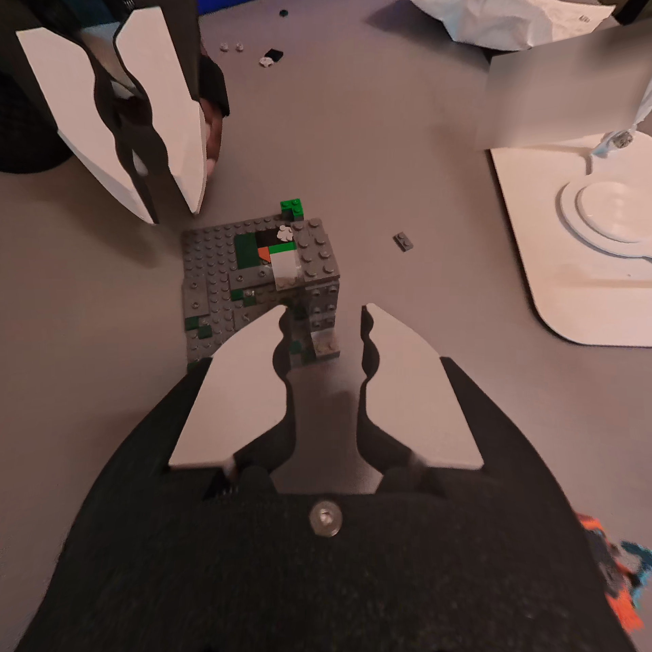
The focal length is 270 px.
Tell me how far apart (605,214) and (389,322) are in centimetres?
24.2

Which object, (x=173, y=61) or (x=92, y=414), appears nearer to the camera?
(x=173, y=61)

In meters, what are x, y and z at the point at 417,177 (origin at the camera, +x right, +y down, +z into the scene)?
(0.084, -0.136, 0.250)

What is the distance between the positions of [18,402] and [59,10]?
8.44 inches

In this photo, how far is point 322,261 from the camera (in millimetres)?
126

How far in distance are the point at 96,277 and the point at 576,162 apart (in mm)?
424

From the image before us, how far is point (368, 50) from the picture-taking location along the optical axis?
1.070 feet

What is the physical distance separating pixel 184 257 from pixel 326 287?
0.472ft

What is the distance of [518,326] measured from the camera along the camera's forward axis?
196 mm

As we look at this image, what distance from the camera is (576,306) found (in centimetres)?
19.8

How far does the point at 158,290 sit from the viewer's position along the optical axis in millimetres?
204

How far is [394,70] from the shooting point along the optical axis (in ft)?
1.022

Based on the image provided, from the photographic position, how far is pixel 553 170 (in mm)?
249

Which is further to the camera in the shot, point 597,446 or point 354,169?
point 354,169

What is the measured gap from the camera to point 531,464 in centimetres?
6.2

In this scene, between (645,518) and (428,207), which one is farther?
(428,207)

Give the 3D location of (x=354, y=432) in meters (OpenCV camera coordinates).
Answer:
(0.018, 0.065, 0.168)

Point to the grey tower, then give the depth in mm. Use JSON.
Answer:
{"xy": [319, 282], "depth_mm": 125}
